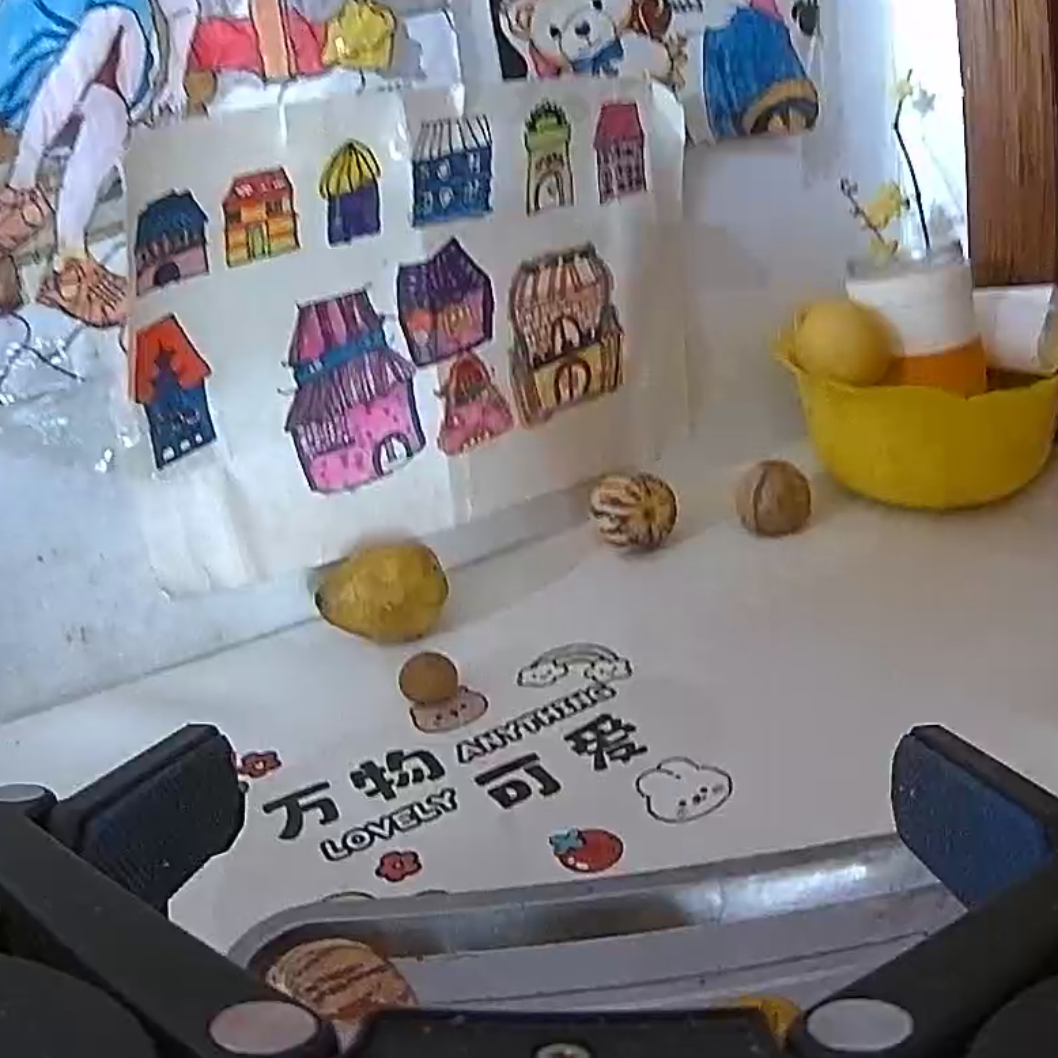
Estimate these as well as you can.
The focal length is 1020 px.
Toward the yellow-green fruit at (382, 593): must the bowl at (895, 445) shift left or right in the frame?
left
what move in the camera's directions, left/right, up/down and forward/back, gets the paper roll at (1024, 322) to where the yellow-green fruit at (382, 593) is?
left 0.397 m, down 0.165 m and back 0.063 m
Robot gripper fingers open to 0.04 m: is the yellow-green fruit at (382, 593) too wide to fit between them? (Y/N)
Y
